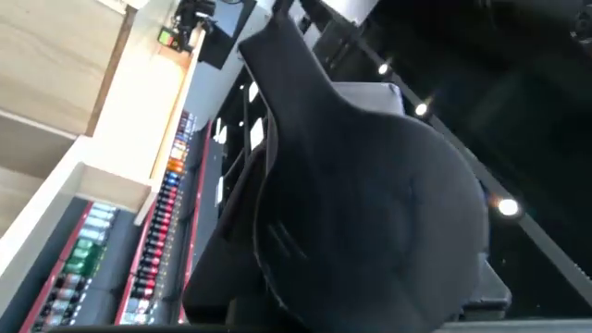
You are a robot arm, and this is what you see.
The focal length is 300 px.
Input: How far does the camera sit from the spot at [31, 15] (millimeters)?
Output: 522
